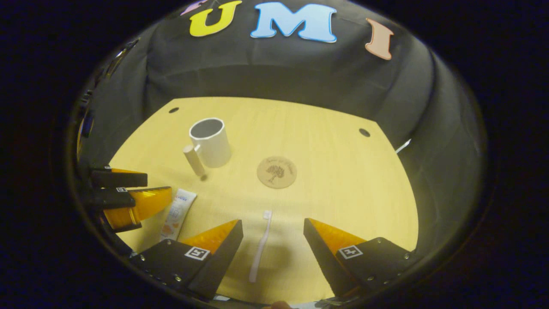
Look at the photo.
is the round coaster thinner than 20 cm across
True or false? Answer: true
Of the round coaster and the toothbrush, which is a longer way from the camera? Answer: the round coaster
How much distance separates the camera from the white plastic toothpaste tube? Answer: 22.7 cm
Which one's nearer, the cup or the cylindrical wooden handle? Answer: the cylindrical wooden handle
